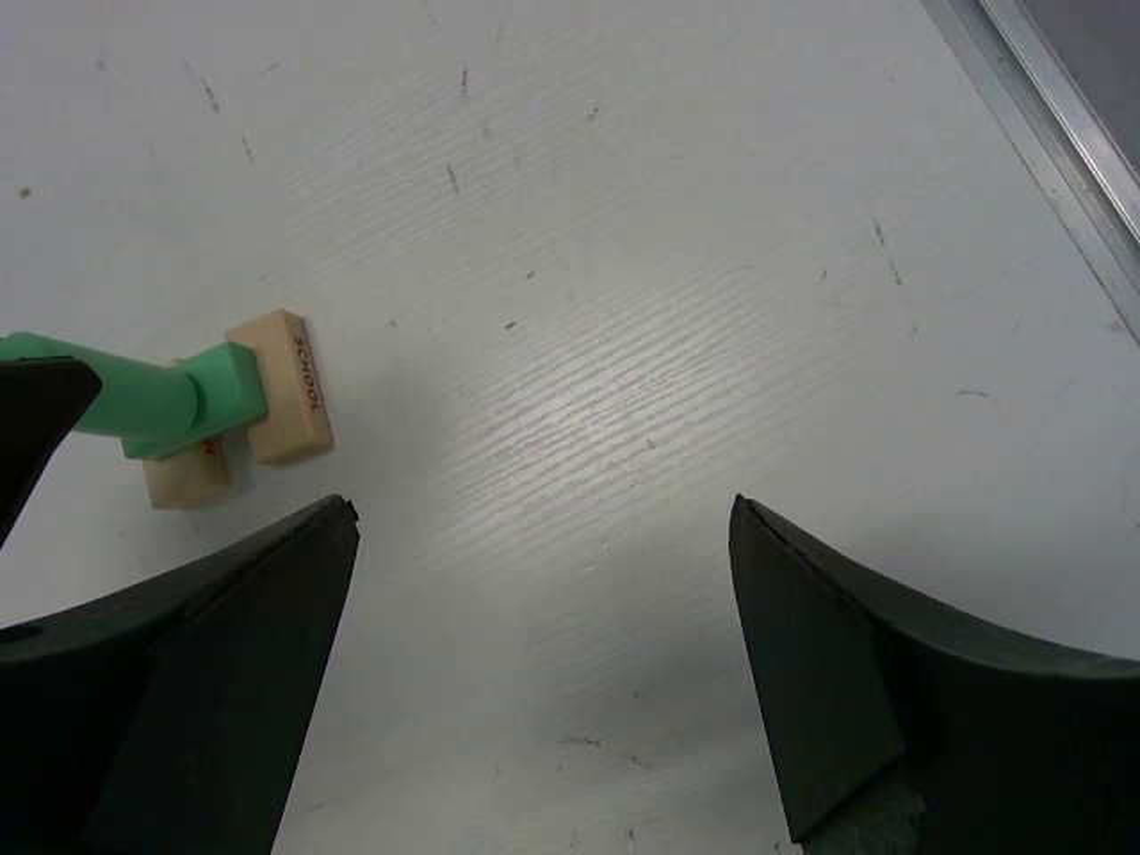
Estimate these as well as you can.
(1) between the tan block seen at (x=191, y=476) and the green cylinder which is further from camera
Solution: tan block
(2) Estimate the tan block seen at (x=191, y=476)'s real width, not how big it looks in the image. Report lengths in inches. Leave out the unit.
Solution: 0.9
(3) The length of the tan block seen at (x=191, y=476) is what? Report lengths in inches. Leave out the unit.
Solution: 1.4
